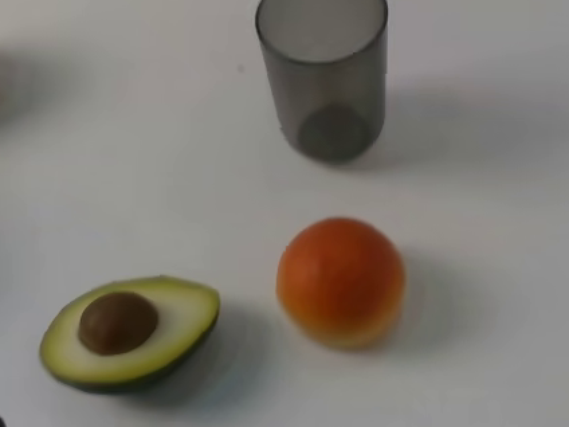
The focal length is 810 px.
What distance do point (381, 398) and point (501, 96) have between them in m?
0.210

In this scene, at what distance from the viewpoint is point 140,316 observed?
0.403m

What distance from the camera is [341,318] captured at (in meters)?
0.396

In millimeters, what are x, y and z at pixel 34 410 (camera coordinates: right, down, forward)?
(-131, 103, 426)

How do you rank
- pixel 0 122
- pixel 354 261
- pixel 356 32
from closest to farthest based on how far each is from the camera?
pixel 354 261, pixel 356 32, pixel 0 122

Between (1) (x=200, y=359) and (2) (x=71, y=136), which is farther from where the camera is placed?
(2) (x=71, y=136)

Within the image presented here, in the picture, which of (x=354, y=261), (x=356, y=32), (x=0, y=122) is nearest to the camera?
(x=354, y=261)

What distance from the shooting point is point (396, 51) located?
53.3 cm

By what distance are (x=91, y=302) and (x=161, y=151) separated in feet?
0.435

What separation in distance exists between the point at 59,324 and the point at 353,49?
223 mm

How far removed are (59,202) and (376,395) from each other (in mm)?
226

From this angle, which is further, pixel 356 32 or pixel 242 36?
pixel 242 36

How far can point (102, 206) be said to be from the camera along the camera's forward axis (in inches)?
19.33

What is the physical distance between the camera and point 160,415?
0.417m

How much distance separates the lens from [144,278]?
0.431 meters

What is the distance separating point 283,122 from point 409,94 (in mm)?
90

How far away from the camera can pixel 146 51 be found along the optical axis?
55.5cm

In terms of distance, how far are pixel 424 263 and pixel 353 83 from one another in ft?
0.351

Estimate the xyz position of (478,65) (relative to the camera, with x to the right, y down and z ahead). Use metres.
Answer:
(0.124, -0.094, 0.519)

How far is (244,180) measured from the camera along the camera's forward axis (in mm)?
491

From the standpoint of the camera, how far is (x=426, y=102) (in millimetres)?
508

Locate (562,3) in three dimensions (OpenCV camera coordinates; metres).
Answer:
(0.183, -0.138, 0.539)
